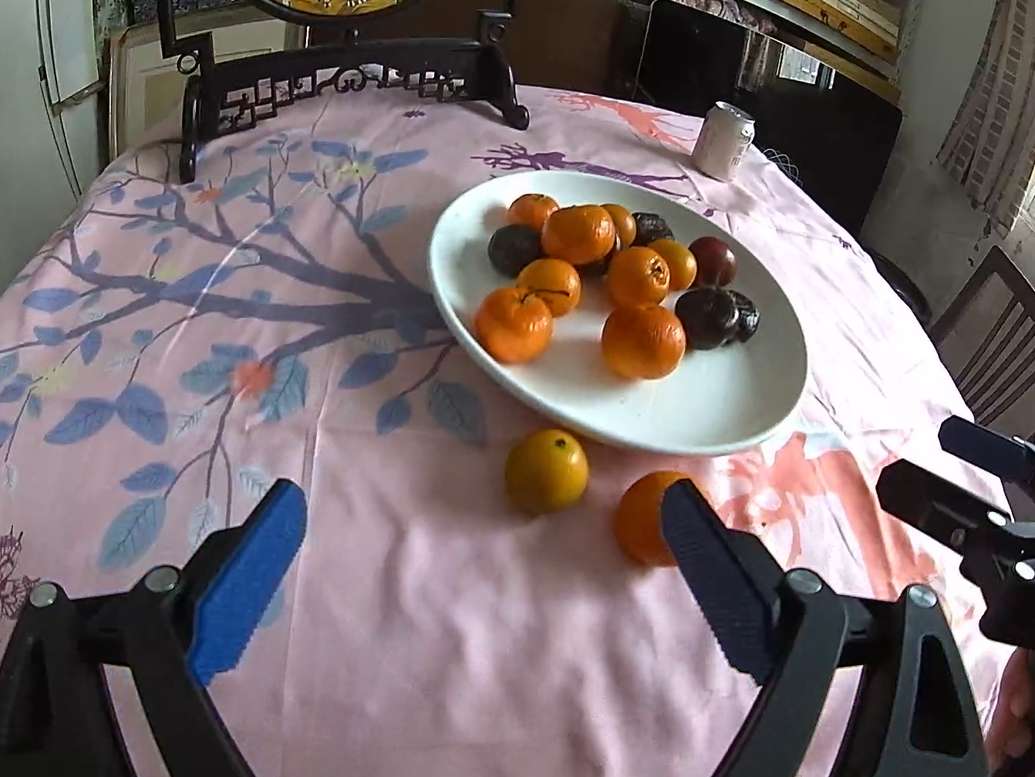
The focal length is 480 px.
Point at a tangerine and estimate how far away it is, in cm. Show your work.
Pixel: (642, 339)
Edge pixels: (643, 305), (643, 379)
Apparent size = 379 − 305 = 74 px
Actual size ≈ 3.8 cm
Depth = focal length × actual size ÷ apparent size = 480 × 3.8 ÷ 74 = 24.6 cm
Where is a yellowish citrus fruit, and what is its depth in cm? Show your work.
Pixel: (547, 468)
Edge pixels: (505, 481), (587, 461)
Apparent size = √((587 − 505)² + (481 − 461)²) = 84 px
Actual size ≈ 3.5 cm
Depth = focal length × actual size ÷ apparent size = 480 × 3.5 ÷ 84 = 20.0 cm
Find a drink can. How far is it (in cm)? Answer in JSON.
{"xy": [727, 134], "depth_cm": 46.3}
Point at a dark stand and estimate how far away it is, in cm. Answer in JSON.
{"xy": [230, 96], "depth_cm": 40.6}
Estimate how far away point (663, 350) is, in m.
0.229
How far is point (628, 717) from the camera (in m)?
0.141
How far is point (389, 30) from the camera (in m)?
0.975
